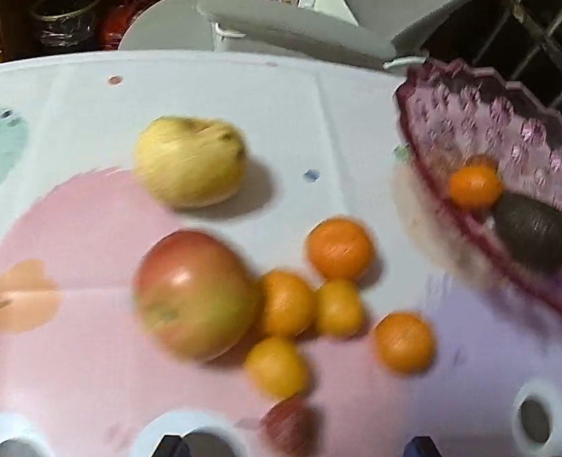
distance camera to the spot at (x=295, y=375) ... 0.224m
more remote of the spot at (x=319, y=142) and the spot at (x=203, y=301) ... the spot at (x=319, y=142)
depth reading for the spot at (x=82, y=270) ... 0.258m
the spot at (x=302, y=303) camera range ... 0.240m
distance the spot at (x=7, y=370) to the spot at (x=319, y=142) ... 0.294m
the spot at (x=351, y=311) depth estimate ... 0.250m
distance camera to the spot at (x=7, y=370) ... 0.211m
